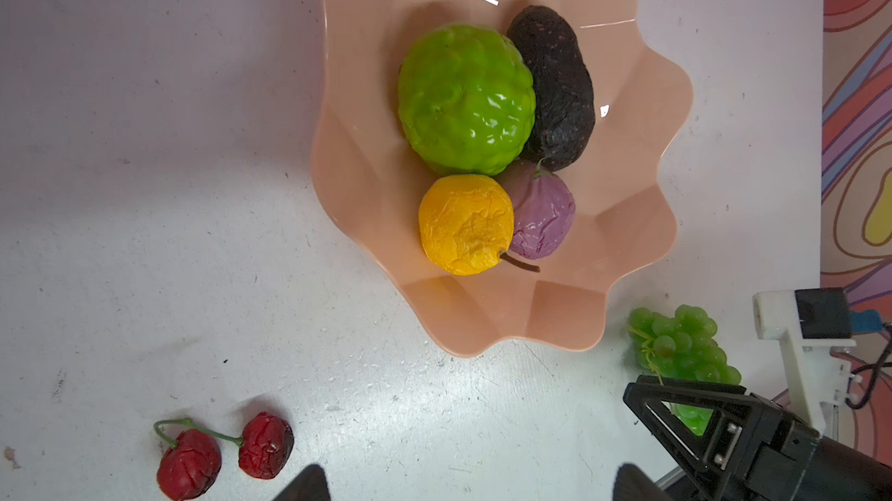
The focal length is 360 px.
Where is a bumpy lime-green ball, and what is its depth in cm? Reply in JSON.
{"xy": [465, 78], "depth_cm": 17.4}
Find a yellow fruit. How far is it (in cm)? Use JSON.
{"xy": [465, 214], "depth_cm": 18.4}
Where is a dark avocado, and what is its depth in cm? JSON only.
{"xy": [540, 33], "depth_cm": 21.2}
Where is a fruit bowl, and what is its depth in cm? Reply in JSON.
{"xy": [386, 4], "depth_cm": 18.5}
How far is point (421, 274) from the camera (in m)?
0.207
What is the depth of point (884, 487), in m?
0.208
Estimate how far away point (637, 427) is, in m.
0.368
